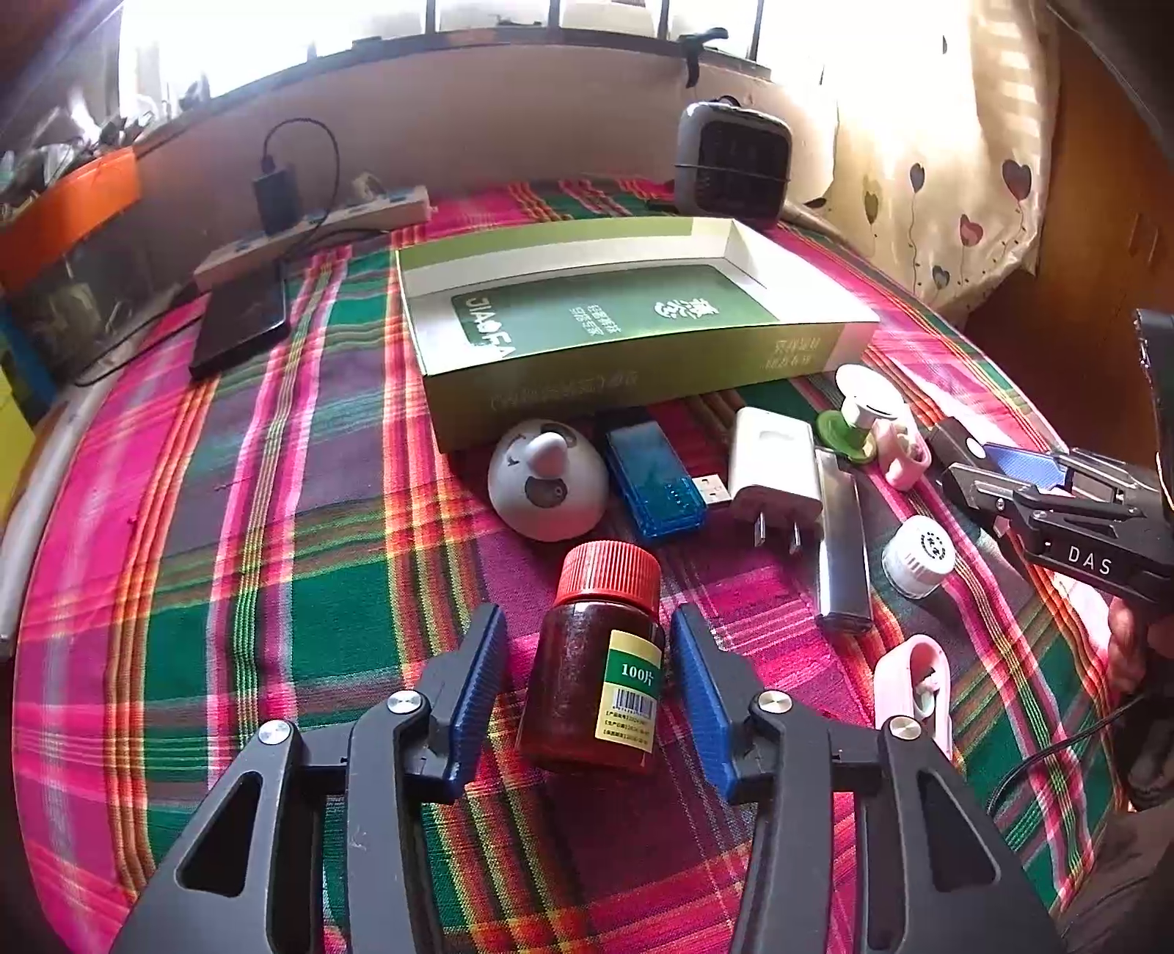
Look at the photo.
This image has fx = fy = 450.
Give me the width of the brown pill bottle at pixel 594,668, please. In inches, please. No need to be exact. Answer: 1in
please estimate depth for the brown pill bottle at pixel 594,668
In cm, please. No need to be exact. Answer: 9cm
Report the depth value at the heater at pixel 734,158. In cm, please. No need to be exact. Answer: 32cm
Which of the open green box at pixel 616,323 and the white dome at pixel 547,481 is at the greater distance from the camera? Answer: The open green box
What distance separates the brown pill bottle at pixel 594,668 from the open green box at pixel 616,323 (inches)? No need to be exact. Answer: 7in
